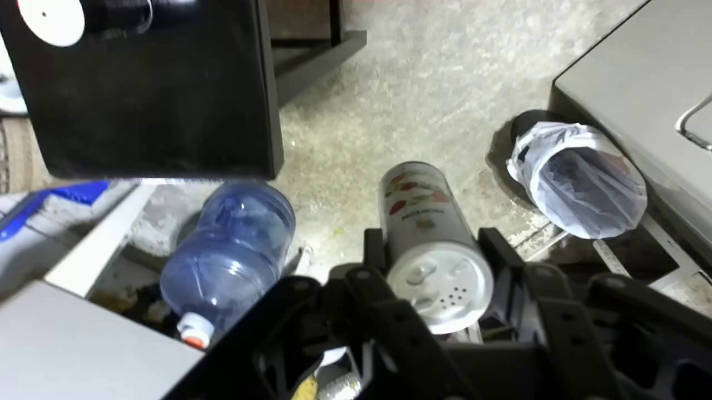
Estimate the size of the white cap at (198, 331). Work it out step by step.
Actual size ≈ 7.8 cm
Opposite edges: (178, 323), (211, 337)
Size in pixels = sqrt((211 - 178)^2 + (337 - 323)^2) = 36 px
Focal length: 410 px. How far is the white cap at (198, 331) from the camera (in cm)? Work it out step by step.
Distance from the camera = focal length * actual size / size in pixels = 410 * 7.8 / 36 = 88.8 cm
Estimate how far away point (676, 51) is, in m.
0.73
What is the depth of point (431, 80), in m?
1.05
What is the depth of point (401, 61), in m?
1.03
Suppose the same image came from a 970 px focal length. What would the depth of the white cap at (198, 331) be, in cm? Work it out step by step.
Distance from the camera = focal length * actual size / size in pixels = 970 * 7.8 / 36 = 210.2 cm
